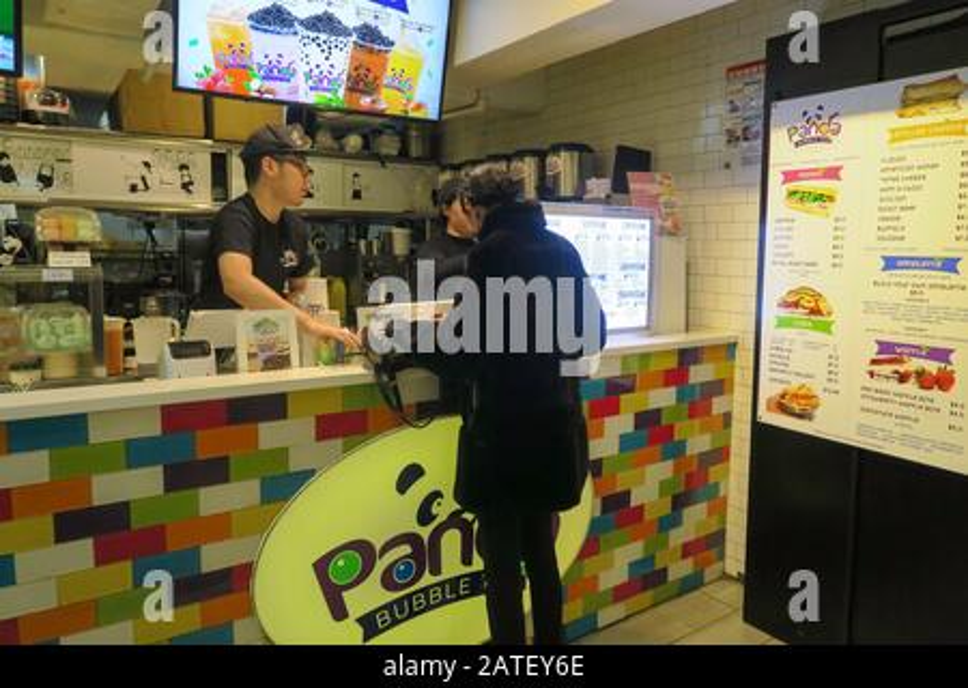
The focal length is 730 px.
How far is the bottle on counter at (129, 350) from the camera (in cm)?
263.2
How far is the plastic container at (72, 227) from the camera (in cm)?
238.0
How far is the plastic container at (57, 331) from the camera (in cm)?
227.7
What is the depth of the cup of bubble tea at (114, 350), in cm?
248.2
